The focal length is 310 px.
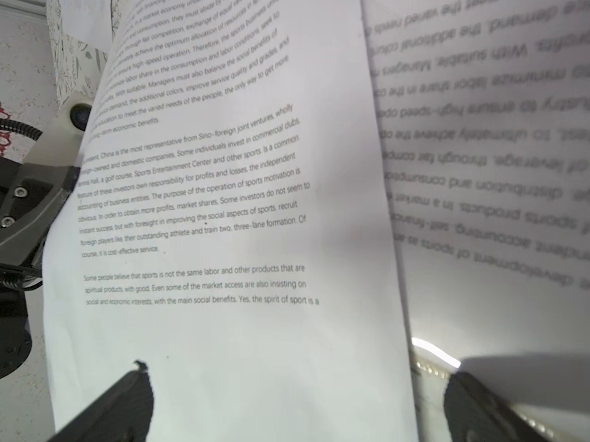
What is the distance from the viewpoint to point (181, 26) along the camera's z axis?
174 mm

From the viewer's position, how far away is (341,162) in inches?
4.51

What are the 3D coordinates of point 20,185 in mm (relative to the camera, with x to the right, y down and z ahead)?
(-184, -23, 210)

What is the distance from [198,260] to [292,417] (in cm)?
8.1

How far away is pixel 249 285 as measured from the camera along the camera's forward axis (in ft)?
0.477

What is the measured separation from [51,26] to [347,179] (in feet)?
2.509

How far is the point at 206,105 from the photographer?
16.2 cm

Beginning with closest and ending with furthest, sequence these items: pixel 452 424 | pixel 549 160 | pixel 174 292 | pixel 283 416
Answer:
1. pixel 549 160
2. pixel 452 424
3. pixel 283 416
4. pixel 174 292

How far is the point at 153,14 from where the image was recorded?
0.189 m

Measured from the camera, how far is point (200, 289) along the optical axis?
158mm

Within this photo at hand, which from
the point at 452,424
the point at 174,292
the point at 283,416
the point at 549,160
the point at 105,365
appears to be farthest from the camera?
the point at 105,365

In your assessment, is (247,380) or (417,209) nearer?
(417,209)

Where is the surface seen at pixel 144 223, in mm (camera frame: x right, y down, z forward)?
(-83, 1, 173)

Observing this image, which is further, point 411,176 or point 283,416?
point 283,416

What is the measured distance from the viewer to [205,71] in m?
0.163

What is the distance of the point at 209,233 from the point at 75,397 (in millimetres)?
146

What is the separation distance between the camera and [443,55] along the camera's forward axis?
8.5 cm

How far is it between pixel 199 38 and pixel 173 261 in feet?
0.370

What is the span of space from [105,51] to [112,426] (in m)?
0.382

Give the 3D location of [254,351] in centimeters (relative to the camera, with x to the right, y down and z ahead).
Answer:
(-1.8, 5.6, 14.3)

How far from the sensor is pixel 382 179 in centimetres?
10.4

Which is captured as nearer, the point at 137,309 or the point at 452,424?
the point at 452,424

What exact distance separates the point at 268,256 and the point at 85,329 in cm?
13.7
